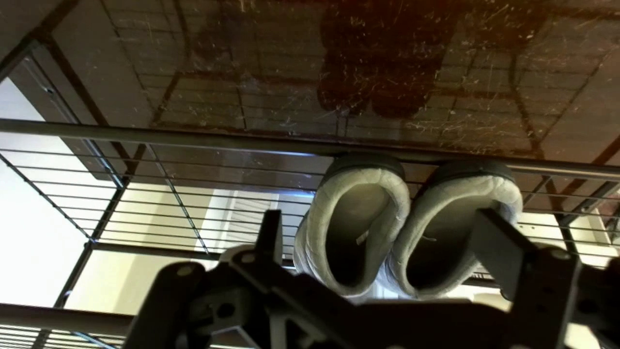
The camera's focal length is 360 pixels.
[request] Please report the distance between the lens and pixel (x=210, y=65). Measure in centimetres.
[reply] Close to 46.4 centimetres.
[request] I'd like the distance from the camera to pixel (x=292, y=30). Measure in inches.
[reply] It's roughly 16.2 inches from the lens.
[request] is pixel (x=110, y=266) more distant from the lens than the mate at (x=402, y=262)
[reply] Yes
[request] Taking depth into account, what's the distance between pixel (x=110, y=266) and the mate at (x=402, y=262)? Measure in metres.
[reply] The distance is about 1.345 metres.
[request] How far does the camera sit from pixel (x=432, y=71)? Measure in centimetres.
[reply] Looks like 44.2 centimetres.
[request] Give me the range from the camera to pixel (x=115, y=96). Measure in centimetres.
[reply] Maybe 53.1 centimetres.
